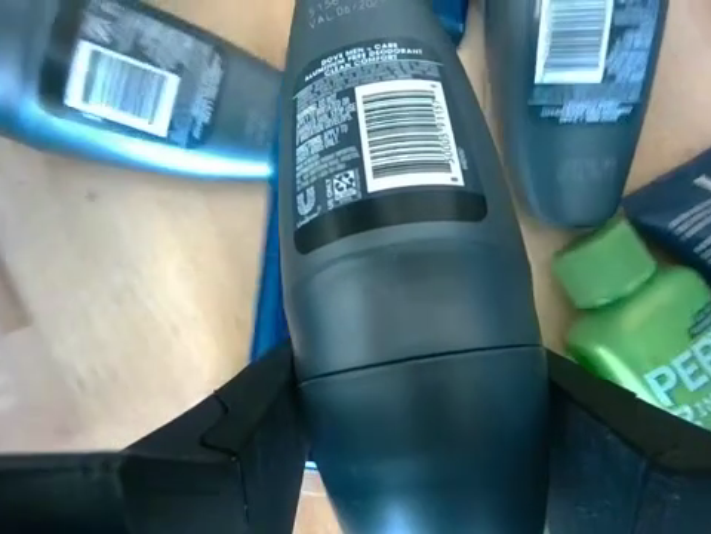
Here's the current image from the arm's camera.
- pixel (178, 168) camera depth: 12.9 cm.
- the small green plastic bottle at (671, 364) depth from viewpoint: 11.4 cm.
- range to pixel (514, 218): 8.4 cm.
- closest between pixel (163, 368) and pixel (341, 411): Pixel (341, 411).
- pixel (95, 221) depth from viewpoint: 15.0 cm.
